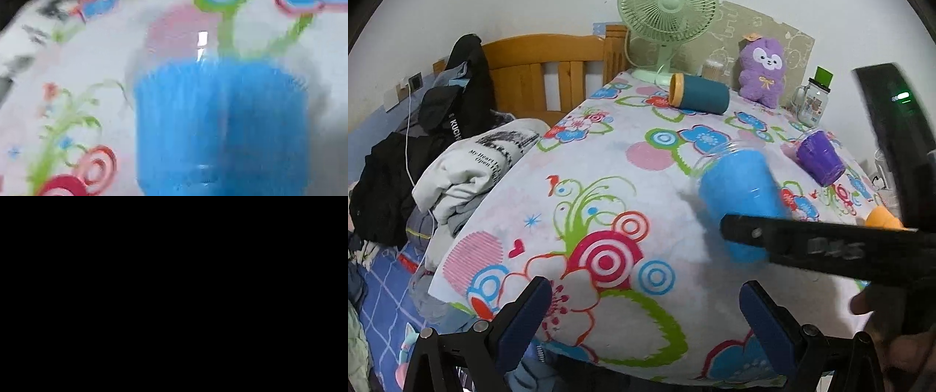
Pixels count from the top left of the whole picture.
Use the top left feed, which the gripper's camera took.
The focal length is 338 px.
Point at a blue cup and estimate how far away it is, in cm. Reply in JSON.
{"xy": [220, 182], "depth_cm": 9.3}
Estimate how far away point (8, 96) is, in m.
0.255
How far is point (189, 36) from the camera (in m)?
0.216
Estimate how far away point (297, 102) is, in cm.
10.6
